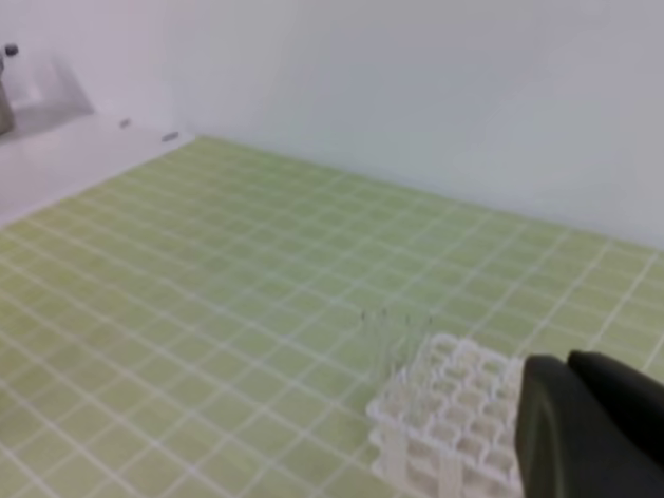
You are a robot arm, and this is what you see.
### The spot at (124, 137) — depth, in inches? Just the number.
46.3

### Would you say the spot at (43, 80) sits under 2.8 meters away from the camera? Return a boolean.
true

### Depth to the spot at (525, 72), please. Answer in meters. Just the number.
0.709

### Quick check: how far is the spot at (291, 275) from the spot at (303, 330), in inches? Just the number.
4.0

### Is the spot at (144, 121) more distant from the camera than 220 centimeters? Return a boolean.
false

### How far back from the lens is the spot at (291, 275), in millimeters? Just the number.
721

